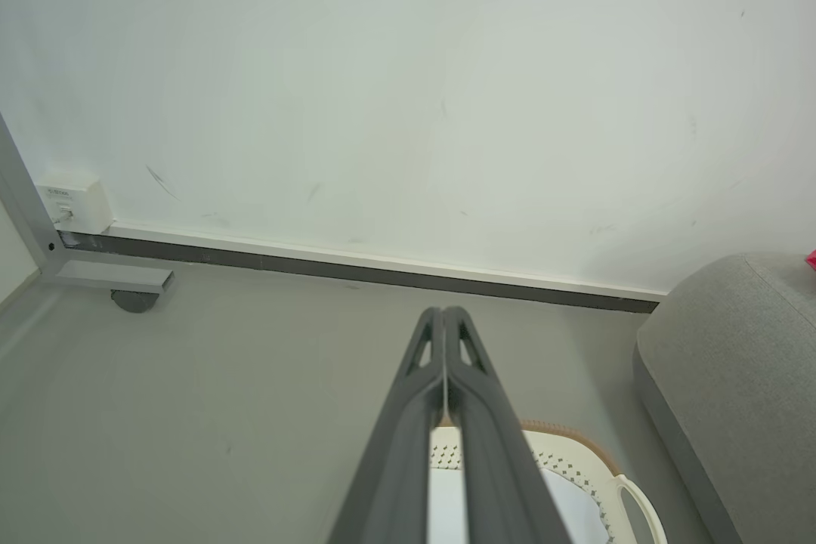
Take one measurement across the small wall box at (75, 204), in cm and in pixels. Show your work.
Actual size ≈ 10.8 cm
Opposite edges: (64, 172), (86, 233)
Size in pixels = √((86 − 64)² + (233 − 172)²) = 65 px
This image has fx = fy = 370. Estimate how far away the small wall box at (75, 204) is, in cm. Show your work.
Distance from the camera = focal length × actual size ÷ size in pixels = 370 × 10.8 ÷ 65 = 61.5 cm
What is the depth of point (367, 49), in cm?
53.5
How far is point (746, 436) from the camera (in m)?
0.445
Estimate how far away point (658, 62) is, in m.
0.561
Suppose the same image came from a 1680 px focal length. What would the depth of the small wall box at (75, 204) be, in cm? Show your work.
Distance from the camera = focal length × actual size ÷ size in pixels = 1680 × 10.8 ÷ 65 = 279.1 cm
